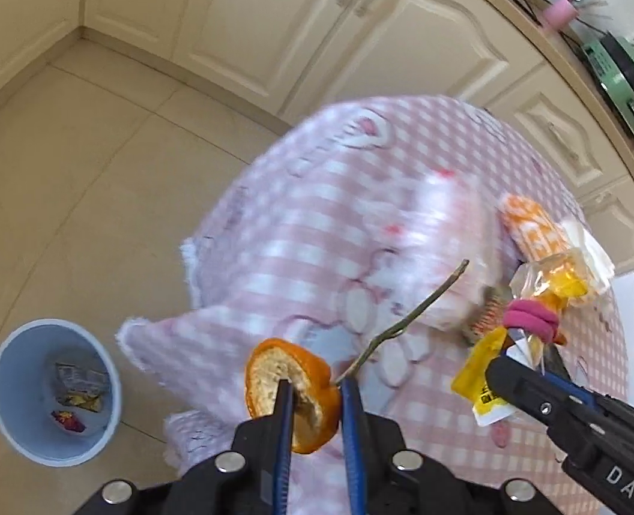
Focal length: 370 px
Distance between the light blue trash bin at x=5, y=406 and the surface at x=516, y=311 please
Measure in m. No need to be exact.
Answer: 0.71
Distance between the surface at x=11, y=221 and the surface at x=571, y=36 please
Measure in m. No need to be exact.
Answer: 1.78
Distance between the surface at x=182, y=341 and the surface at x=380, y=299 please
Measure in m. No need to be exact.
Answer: 0.16
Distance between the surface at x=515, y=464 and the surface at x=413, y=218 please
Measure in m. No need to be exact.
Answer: 0.22
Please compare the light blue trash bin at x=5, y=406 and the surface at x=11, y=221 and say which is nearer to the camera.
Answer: light blue trash bin at x=5, y=406
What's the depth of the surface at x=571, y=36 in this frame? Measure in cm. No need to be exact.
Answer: 87
